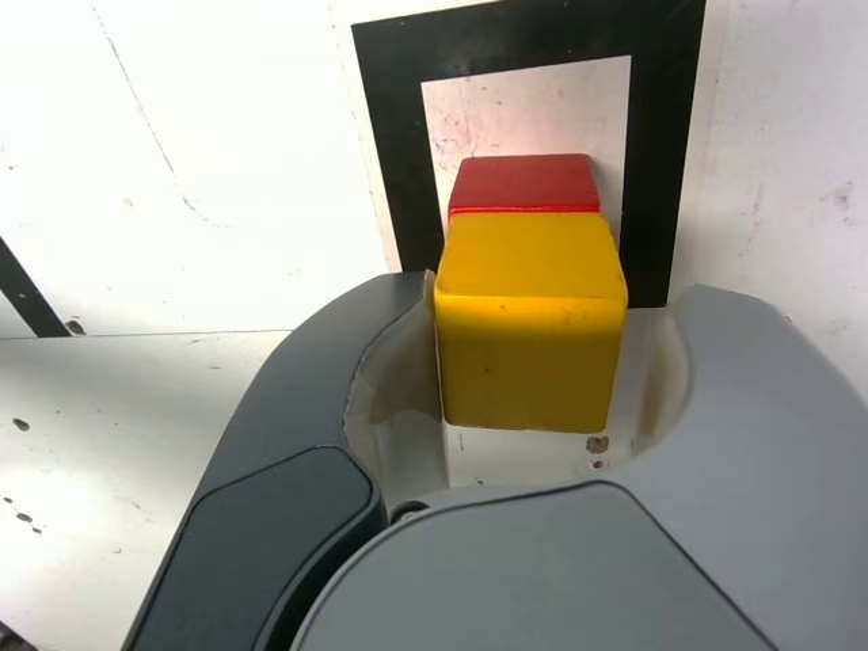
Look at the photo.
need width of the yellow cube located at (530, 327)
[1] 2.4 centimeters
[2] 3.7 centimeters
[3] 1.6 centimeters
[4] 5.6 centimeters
2
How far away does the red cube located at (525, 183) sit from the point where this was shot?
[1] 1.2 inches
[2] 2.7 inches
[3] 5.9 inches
3
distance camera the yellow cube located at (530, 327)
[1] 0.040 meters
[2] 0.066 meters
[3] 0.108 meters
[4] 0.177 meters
3
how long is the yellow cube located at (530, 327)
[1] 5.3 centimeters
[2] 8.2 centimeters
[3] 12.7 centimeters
1
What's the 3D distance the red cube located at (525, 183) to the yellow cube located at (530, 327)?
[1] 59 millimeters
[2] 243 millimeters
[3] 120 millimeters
1
